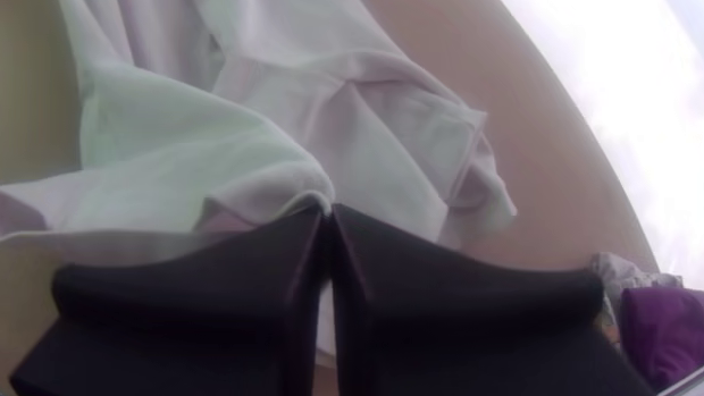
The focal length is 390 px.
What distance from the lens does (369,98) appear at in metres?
0.287

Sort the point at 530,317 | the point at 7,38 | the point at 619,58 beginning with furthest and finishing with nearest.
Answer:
the point at 619,58 → the point at 7,38 → the point at 530,317

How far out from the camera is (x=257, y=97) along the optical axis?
249 mm

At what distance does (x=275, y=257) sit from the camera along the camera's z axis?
0.215 ft

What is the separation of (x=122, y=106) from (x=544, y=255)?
370mm

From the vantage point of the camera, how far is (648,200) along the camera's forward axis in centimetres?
55.8

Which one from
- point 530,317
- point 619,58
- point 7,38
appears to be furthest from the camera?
point 619,58

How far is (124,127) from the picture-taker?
20.3 cm

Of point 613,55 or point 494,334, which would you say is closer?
point 494,334

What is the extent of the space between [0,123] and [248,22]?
0.225m

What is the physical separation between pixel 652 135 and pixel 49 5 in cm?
83.9

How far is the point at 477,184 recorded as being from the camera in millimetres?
301

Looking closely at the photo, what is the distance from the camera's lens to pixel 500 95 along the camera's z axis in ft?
1.246

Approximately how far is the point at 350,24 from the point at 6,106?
12.15 inches

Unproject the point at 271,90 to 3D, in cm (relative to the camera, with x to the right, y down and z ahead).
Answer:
(-5.4, -7.2, 25.2)

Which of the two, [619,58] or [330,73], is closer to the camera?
[330,73]

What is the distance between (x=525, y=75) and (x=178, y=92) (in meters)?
0.373

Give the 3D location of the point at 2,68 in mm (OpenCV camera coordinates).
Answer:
(-301, -90, 221)

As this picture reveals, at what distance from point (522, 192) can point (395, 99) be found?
0.538 ft

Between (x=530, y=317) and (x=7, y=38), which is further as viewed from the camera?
(x=7, y=38)

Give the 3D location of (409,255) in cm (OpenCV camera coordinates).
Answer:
(1.0, 1.0, 6.5)

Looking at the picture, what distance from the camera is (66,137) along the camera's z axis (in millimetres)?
235

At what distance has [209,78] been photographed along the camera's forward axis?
0.858 feet
